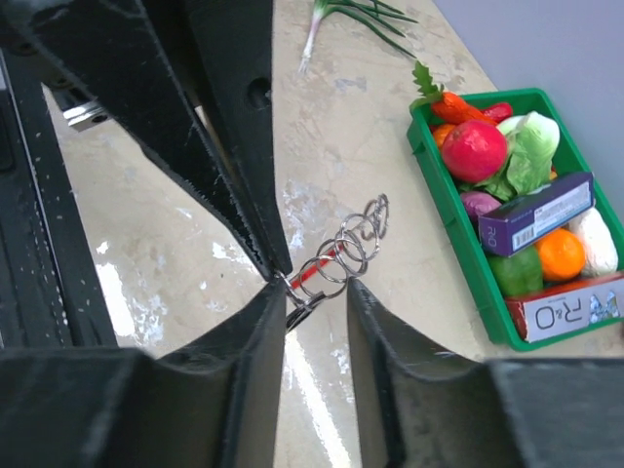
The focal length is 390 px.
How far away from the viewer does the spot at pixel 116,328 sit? Somewhere near 43.2cm.
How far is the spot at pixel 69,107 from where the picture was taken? 13.7cm.
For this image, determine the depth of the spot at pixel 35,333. Roughly 41.1cm.
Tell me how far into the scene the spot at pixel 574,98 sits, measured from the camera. The camera is 58.1cm from the spot at pixel 574,98.
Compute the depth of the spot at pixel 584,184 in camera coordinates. That's 50.4cm.
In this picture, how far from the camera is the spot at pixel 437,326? 50.0cm.
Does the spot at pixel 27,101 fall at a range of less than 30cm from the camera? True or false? False.
